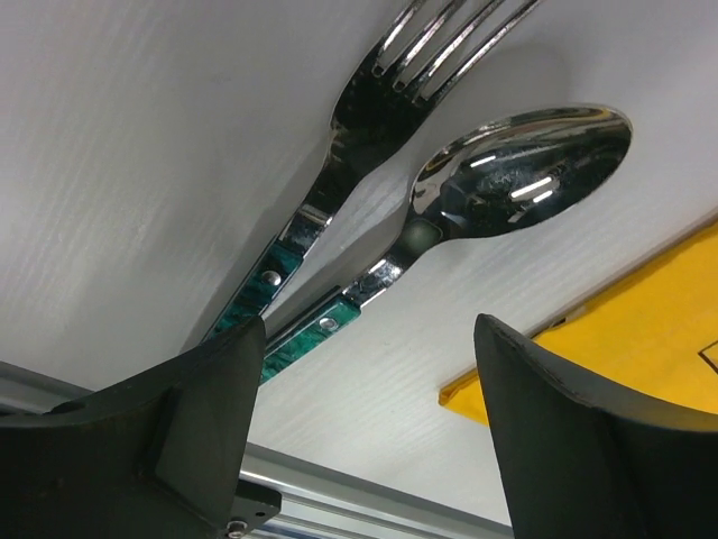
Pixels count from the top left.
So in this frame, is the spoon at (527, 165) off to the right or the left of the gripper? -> right
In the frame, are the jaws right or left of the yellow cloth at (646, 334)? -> left
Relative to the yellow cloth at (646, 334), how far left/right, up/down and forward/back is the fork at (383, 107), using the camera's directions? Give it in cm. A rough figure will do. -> left by 12 centimeters; up by 7 centimeters; back by 7 centimeters
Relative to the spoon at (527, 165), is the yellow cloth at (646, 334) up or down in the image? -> down
